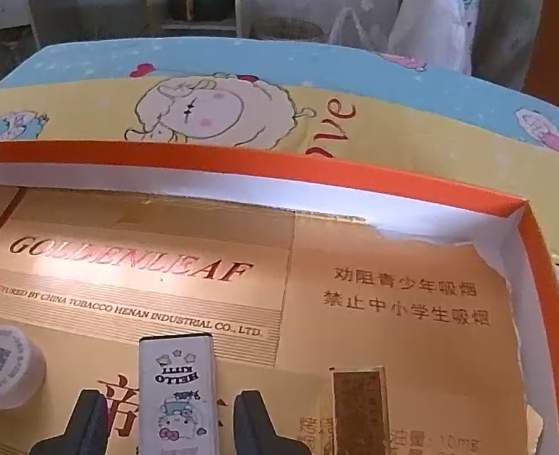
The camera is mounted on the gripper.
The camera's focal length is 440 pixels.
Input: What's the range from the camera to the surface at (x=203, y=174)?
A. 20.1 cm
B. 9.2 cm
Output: A
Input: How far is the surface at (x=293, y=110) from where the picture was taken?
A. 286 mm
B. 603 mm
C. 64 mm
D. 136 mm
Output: A
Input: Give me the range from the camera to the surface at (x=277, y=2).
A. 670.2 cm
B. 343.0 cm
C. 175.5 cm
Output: C
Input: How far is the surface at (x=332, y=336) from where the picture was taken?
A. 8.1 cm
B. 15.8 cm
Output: B
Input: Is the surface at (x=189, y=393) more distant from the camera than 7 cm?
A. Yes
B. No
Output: A
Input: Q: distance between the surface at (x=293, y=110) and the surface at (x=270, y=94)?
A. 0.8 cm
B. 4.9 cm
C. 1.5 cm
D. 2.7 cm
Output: D
